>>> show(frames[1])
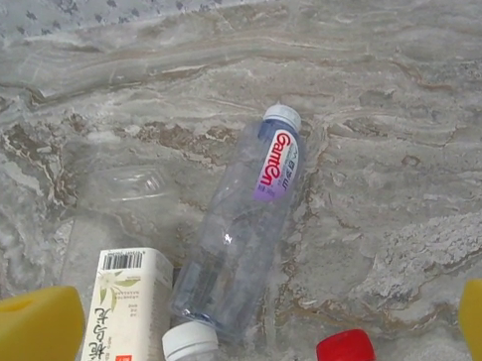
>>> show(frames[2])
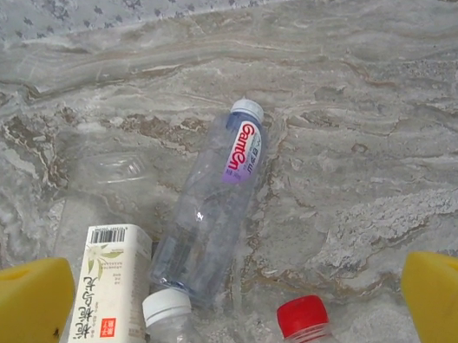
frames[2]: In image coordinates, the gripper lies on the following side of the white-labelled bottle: right.
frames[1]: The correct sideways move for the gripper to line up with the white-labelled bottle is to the left.
